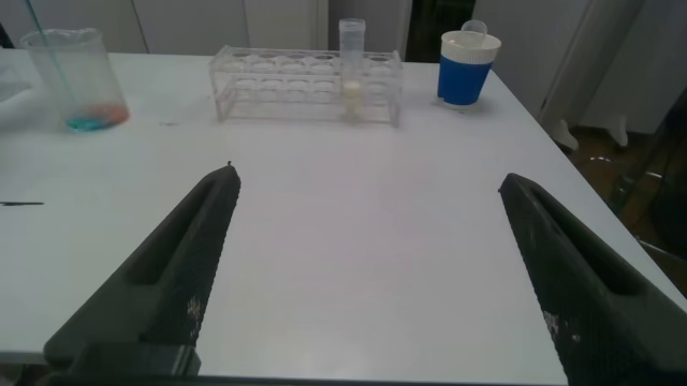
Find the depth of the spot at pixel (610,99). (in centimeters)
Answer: 170.1
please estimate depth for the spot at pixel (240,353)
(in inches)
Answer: 8.9
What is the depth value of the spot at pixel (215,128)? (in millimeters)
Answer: 444
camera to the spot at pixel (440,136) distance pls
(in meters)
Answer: 0.441
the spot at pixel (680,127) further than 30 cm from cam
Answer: yes
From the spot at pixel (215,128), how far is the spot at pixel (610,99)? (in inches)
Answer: 78.4
